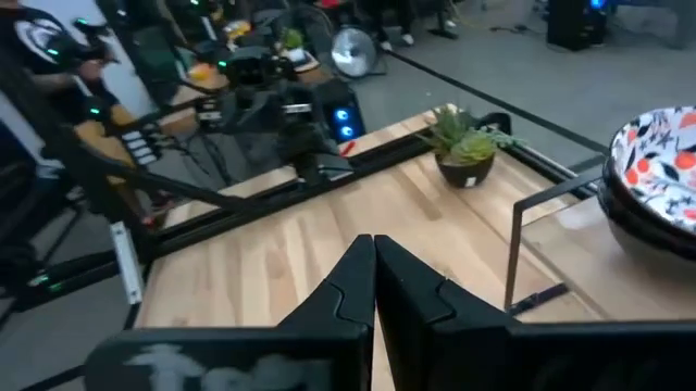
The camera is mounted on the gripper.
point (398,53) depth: 15 ft
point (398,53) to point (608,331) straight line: 17 ft
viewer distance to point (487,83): 11 ft
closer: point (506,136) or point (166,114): point (506,136)
